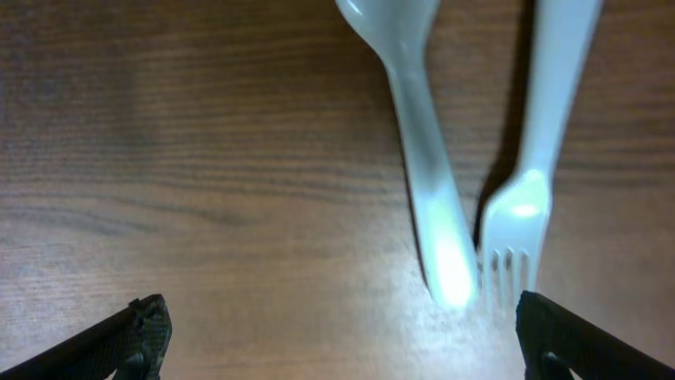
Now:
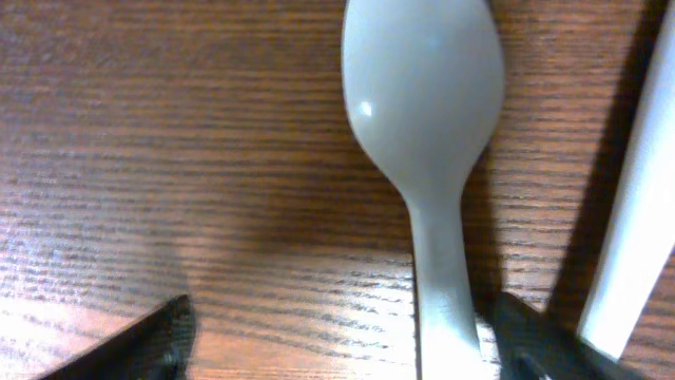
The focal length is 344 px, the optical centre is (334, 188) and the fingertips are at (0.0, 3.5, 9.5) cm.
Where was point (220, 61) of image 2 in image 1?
out of view
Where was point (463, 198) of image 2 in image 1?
[425, 58]
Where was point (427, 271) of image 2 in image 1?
[407, 121]
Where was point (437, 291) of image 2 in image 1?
[417, 139]
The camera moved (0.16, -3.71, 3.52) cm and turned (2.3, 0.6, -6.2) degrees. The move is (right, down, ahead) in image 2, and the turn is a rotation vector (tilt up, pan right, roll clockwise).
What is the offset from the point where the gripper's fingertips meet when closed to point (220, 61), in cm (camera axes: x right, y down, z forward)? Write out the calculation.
In image 1: out of view, so can't triangulate
Depth ≈ 7.9 cm
Right of the camera = (x − centre x) × depth ÷ focal length = (220 − 334) × 7.9 ÷ 344 = -2.6 cm
Down from the camera = (y − centre y) × depth ÷ focal length = (61 − 188) × 7.9 ÷ 344 = -2.9 cm
From the fingertips = (right, down, depth) − fingertips = (-2.6, -2.9, 7.9) − (0.0, 3.5, 9.5) = (-2.6, -6.4, -1.6) cm
If I closed now, would that point be between the fingertips? no
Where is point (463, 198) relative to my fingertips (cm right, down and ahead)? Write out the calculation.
In image 1: (425, 58)
Lens distortion: small
With the camera's turn undone = (425, 58) rotated by (-2.3, -0.6, 6.2) degrees = (432, 84)
Parallax in y = 84 − 198 = -114 px
Pixels from centre = 84 − 188 = -104 px
Depth = (focal length × move down − pixels from centre × move ahead) ÷ parallax = (344 × (-3.71) − (-104) × 3.52) ÷ (-114) = (-1276.24 − (-366.08)) ÷ (-114) = -910.16 ÷ (-114) = 8.0 cm
Right of the camera = (x − centre x) × depth ÷ focal length = (463 − 334) × 8.0 ÷ 344 = 3.0 cm
Down from the camera = (y − centre y) × depth ÷ focal length = (198 − 188) × 8.0 ÷ 344 = 0.2 cm
From the fingertips = (right, down, depth) − fingertips = (3.0, 0.2, 8.0) − (0.0, 3.5, 9.5) = (3.0, -3.3, -1.5) cm
If I closed now, would that point be between the fingertips? no
